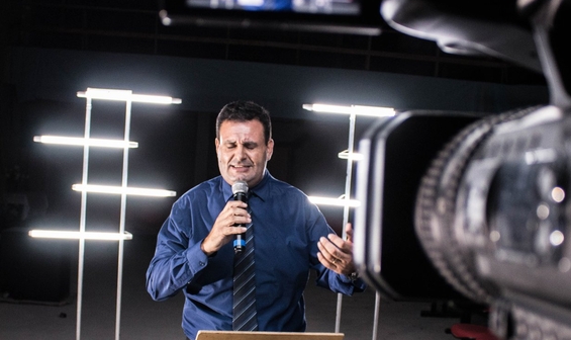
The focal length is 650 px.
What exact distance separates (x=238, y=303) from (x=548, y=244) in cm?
158

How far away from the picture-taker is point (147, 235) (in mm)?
11397

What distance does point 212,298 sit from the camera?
6.56ft

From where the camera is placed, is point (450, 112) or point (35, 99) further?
point (35, 99)

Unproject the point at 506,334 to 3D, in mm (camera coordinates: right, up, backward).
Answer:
(199, -148, -574)

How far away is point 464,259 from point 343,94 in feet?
29.9

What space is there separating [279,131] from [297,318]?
30.3 ft

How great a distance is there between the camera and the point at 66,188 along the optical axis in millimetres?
10860

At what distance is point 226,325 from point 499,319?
1489 millimetres

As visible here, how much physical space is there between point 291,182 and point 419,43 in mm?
3200

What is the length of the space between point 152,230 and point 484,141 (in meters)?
11.2

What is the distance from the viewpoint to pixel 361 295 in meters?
7.52

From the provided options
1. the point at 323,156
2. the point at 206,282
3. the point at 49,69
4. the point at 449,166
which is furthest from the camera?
the point at 323,156

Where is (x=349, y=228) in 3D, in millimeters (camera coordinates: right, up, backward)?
(178, -162, -1800)

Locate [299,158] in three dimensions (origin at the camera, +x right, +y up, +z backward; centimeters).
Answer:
(25, 20, -1135)

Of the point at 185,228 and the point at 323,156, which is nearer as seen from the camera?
the point at 185,228

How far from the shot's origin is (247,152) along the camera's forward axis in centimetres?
207

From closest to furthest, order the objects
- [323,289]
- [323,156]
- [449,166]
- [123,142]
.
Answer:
1. [449,166]
2. [123,142]
3. [323,289]
4. [323,156]

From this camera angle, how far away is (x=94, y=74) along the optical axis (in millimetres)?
9382

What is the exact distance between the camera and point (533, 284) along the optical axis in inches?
18.9

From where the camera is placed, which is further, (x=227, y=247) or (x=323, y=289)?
(x=323, y=289)

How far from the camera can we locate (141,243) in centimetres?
1051

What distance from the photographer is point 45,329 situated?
16.7ft
